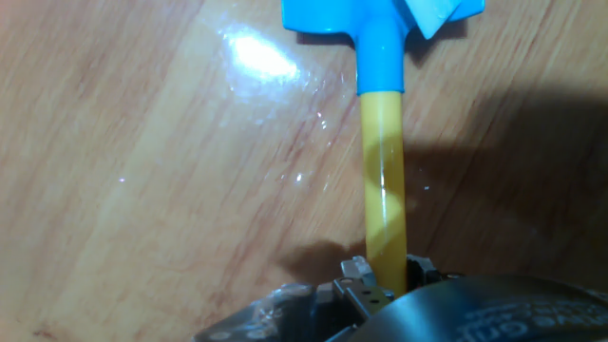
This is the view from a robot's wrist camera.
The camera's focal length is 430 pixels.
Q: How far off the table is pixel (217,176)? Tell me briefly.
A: Its height is 0.000 m.
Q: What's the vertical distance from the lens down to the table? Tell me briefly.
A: The camera is at 0.257 m.
